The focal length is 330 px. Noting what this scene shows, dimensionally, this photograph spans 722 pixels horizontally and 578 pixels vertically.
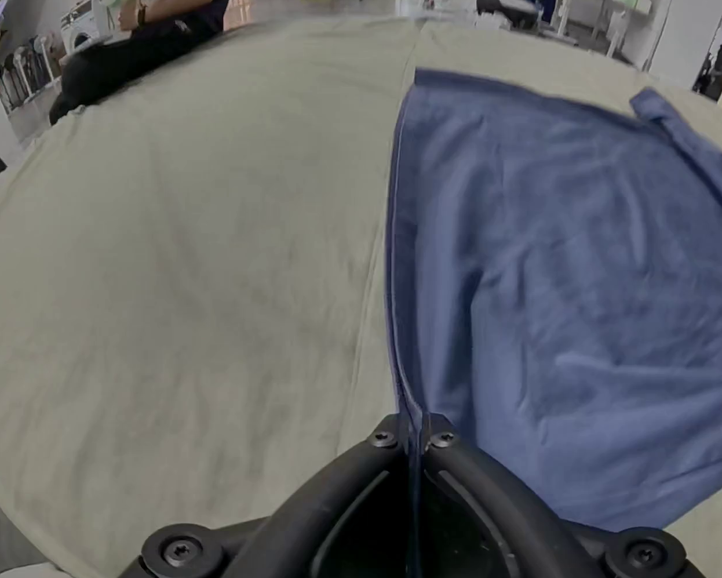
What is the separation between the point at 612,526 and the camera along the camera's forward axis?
101mm

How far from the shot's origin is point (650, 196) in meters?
0.24

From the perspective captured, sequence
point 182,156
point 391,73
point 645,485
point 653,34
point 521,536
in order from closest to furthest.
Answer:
point 521,536 < point 645,485 < point 182,156 < point 391,73 < point 653,34

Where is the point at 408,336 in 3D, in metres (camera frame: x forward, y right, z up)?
(0.175, 0.025, -0.026)

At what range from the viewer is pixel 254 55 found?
1.675 feet

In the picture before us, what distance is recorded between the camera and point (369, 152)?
0.905ft

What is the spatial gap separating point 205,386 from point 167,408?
0.03m

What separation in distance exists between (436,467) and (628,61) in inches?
172.19

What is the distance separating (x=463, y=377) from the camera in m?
0.16

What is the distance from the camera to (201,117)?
1.157ft

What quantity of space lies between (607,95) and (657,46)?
327.0 cm

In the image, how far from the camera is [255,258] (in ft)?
0.69

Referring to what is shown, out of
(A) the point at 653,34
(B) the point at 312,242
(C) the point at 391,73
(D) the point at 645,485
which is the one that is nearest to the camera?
(D) the point at 645,485

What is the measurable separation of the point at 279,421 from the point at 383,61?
0.51 m

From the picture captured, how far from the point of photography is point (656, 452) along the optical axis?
116 millimetres

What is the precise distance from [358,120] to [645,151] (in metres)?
0.36

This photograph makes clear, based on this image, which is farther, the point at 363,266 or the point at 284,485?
the point at 363,266

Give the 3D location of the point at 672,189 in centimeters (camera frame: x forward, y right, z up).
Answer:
(24.5, 34.7, 11.2)

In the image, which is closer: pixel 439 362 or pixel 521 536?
pixel 521 536

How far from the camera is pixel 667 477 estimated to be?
0.349 ft

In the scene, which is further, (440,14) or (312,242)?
(440,14)

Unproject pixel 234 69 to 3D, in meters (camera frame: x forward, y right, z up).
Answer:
(0.467, -0.234, 0.370)

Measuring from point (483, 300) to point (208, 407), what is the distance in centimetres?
16.5
